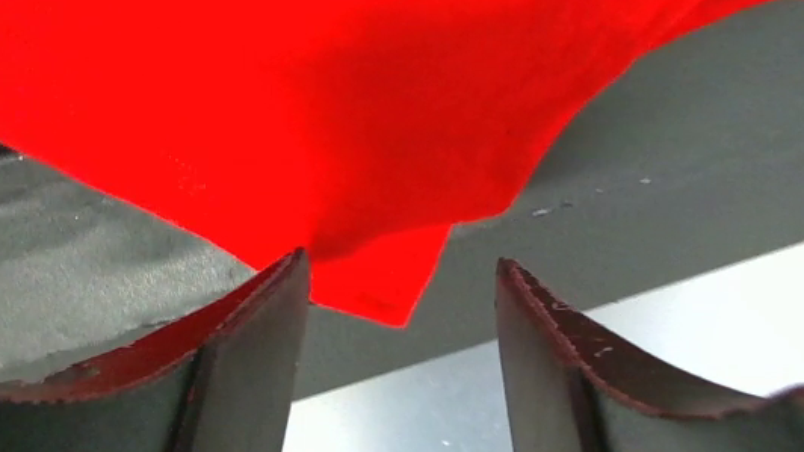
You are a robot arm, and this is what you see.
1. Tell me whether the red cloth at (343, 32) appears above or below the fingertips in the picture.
above
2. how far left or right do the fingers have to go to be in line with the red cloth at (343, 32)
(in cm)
1.3 centimetres left
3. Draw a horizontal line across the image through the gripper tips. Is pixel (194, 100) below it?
no
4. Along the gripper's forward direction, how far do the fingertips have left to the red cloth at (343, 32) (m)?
around 0.034 metres
